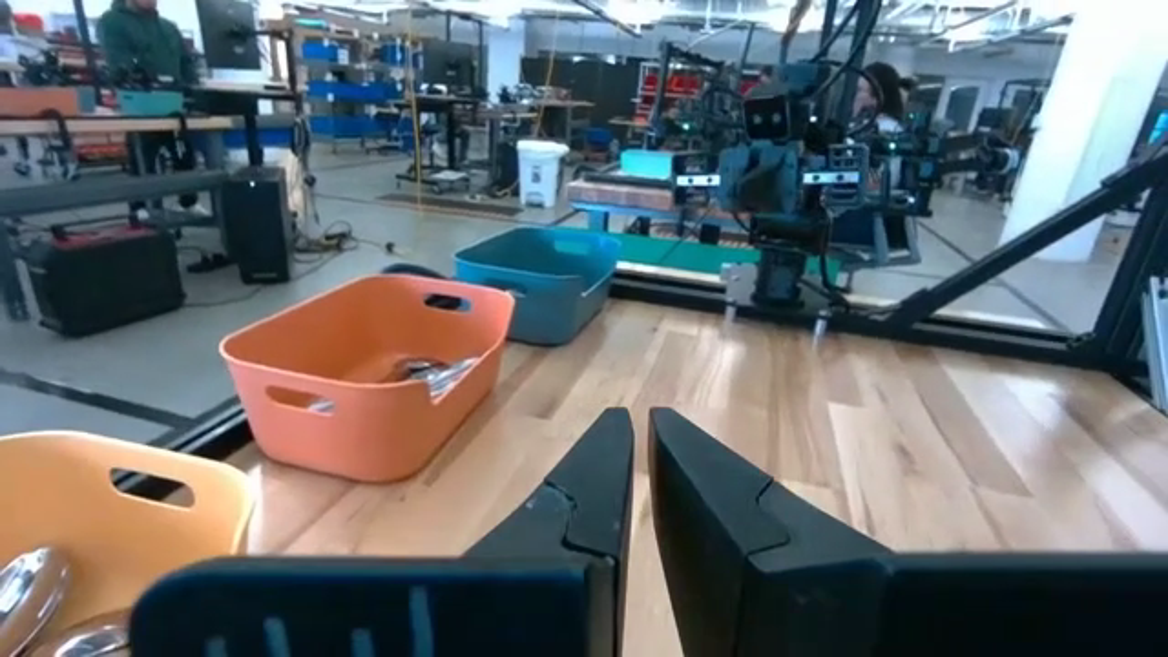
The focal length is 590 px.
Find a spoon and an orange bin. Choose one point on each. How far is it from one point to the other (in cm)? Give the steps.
Spoon: pixel (33, 577), depth ~ 25.0 cm
Orange bin: pixel (347, 422), depth ~ 35.2 cm
Difference across the image ~ 10.6 cm
Depth difference = 35.2 - 25.0 = 10.2 cm
Total distance = sqrt(difference across the image**2 + depth difference**2) = sqrt(10.6**2 + 10.2**2) = 14.7 cm
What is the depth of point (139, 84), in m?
3.157
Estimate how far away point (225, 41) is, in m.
3.461
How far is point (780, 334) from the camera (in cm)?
69.0
